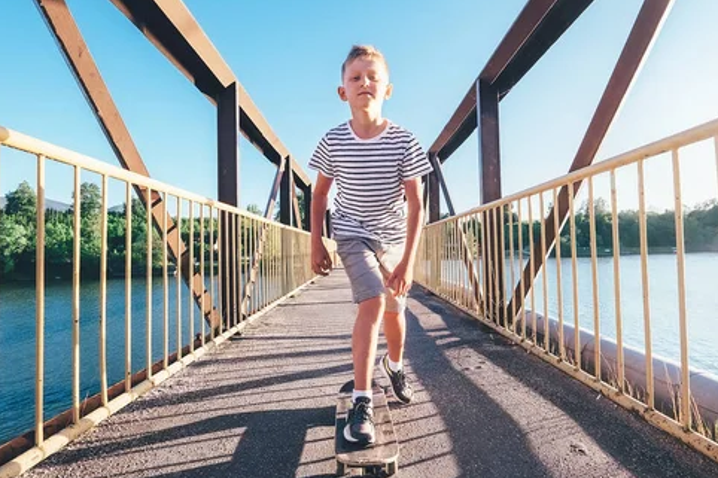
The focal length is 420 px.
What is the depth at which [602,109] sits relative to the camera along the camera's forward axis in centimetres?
227

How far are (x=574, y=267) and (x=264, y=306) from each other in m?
3.14

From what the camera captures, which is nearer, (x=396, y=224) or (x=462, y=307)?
(x=396, y=224)

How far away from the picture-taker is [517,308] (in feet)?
10.5

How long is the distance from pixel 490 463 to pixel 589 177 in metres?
1.31

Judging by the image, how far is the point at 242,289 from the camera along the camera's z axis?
3467 mm

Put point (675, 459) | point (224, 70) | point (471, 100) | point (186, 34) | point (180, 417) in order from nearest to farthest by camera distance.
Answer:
1. point (675, 459)
2. point (180, 417)
3. point (186, 34)
4. point (224, 70)
5. point (471, 100)

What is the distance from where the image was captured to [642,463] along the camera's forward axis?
3.77 feet

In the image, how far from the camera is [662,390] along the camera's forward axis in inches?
65.9

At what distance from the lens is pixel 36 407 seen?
1.20 meters

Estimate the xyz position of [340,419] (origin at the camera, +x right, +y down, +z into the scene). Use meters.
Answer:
(-0.06, 0.60, 1.41)

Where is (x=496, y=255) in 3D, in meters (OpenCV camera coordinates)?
(1.04, 0.13, 3.15)

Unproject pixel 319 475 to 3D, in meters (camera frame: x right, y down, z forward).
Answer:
(-0.10, 0.64, 1.14)

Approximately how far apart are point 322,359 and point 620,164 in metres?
1.73

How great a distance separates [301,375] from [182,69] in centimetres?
267

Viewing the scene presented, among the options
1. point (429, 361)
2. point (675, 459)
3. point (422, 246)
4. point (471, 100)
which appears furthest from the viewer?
point (422, 246)

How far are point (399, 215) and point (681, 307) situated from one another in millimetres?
1037

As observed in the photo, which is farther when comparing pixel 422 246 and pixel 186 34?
pixel 422 246

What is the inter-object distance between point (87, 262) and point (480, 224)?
3371mm

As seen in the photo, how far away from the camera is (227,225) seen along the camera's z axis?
10.6 feet

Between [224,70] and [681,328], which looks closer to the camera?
[681,328]

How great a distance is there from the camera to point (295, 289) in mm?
6335

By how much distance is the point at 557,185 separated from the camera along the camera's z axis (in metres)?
2.14
